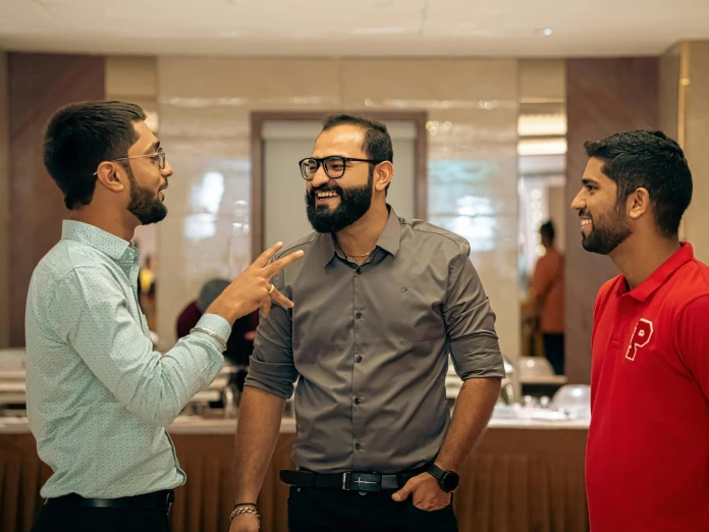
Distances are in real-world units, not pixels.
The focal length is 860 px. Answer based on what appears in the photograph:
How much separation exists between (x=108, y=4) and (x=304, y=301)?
3277 millimetres

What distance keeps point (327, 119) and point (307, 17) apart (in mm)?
3013

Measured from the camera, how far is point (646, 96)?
6168 mm

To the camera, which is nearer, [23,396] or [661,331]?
[661,331]

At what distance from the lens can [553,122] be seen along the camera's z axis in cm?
622

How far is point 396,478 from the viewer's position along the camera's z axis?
2.05 metres

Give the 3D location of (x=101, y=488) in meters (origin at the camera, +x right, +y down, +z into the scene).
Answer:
(-0.51, 0.45, 1.74)

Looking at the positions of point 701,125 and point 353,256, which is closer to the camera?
point 353,256

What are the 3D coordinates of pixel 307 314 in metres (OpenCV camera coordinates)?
(-0.12, 0.12, 2.15)

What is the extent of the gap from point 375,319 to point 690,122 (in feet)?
14.1

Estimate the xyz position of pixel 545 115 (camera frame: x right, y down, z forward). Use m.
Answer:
(1.39, -1.10, 6.23)

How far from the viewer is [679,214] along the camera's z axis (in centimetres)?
190

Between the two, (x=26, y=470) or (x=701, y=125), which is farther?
(x=701, y=125)

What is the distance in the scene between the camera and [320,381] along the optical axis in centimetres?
211

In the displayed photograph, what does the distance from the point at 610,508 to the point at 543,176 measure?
4.73 m

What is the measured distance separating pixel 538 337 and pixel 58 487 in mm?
6247

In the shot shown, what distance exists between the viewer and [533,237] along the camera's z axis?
1099cm

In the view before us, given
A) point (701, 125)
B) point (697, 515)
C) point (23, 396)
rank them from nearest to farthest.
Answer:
point (697, 515), point (23, 396), point (701, 125)

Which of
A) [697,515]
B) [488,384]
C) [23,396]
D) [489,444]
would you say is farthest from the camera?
[23,396]

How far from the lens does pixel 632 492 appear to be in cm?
178

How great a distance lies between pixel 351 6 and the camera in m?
4.77

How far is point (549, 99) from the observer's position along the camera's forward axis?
6226 millimetres

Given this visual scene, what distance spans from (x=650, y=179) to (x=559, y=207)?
5.23 metres
